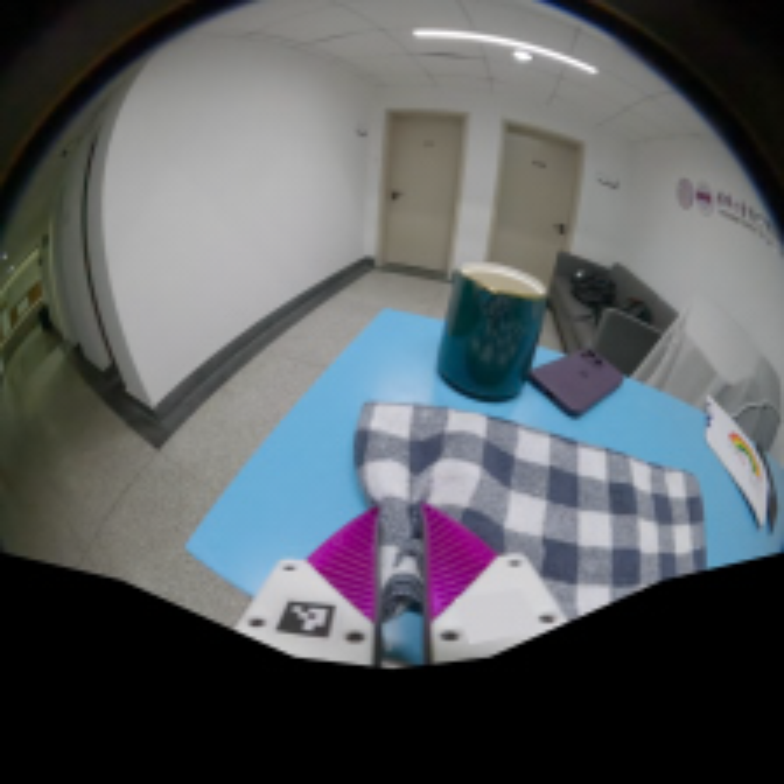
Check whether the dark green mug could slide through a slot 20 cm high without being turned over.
Yes
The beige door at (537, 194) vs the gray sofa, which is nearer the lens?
The gray sofa
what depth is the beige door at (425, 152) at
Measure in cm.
276.3 cm
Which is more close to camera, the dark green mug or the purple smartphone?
The dark green mug
